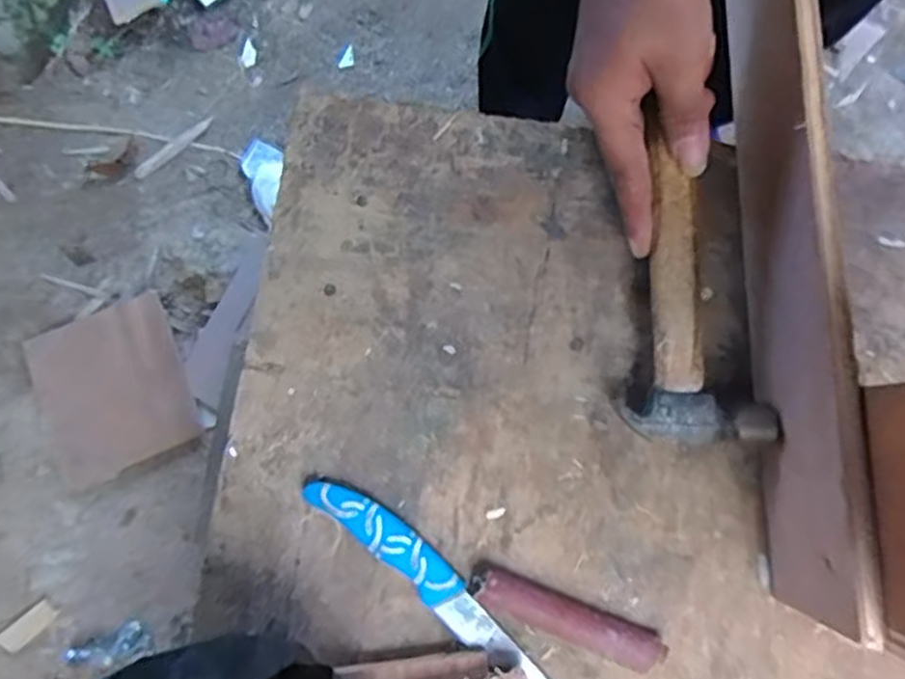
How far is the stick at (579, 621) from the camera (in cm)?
40.9
